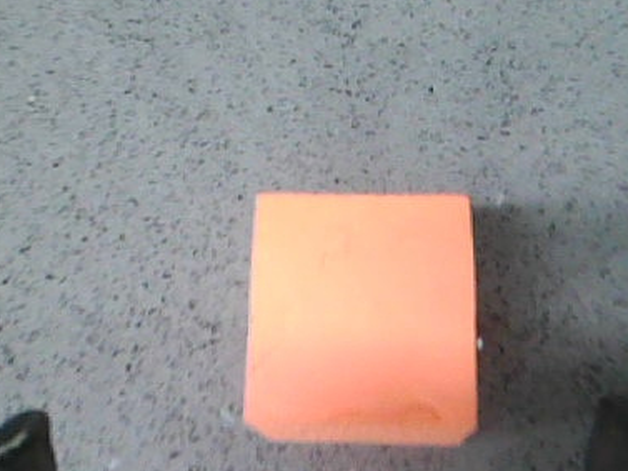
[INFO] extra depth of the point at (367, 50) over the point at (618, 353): 42 mm
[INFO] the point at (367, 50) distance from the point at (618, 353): 140 mm
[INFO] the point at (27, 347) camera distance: 281 mm
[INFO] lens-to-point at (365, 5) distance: 315 mm
